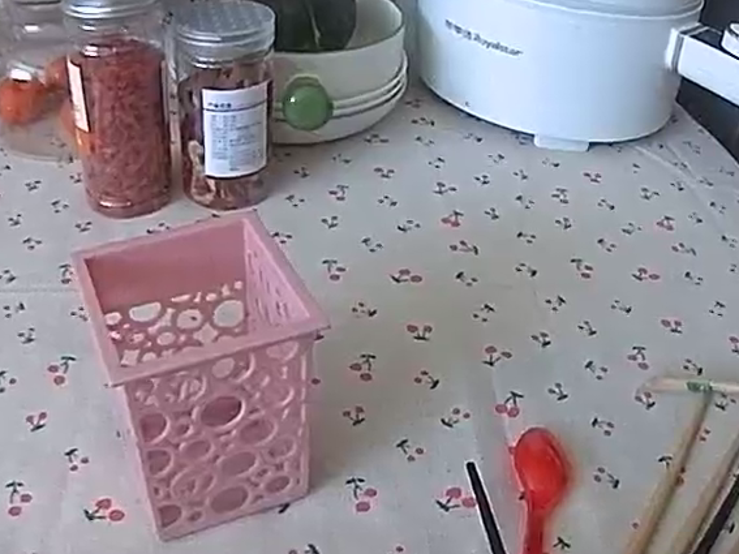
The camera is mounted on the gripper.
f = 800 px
Query: Which direction, right or left, would you tug the pink perforated utensil holder at (220,421) to get it farther from the middle of the image?
Result: Left
Query: Turning the picture 90 degrees clockwise into portrait, which half would hold the pink perforated utensil holder at (220,421), the top or bottom?
Result: Top
